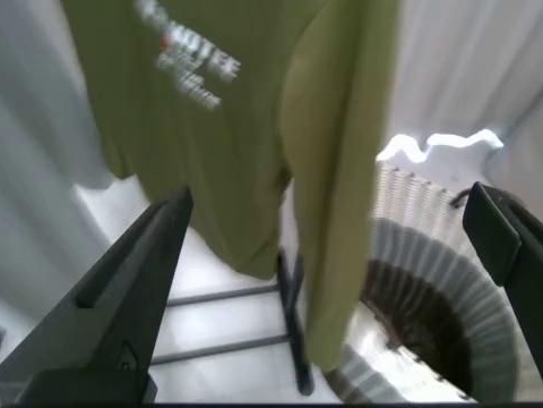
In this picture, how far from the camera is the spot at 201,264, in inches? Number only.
42.7
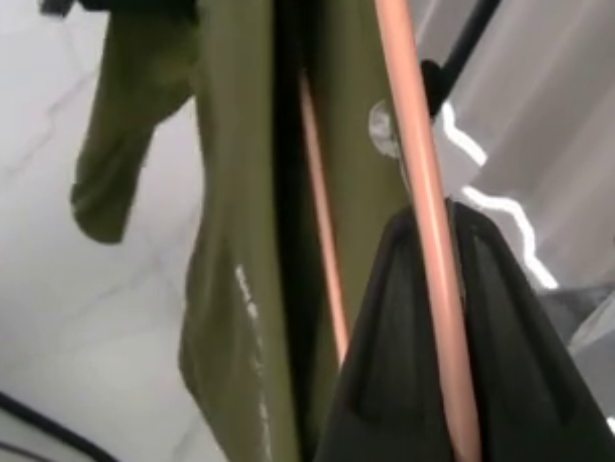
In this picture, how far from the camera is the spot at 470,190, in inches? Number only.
63.5
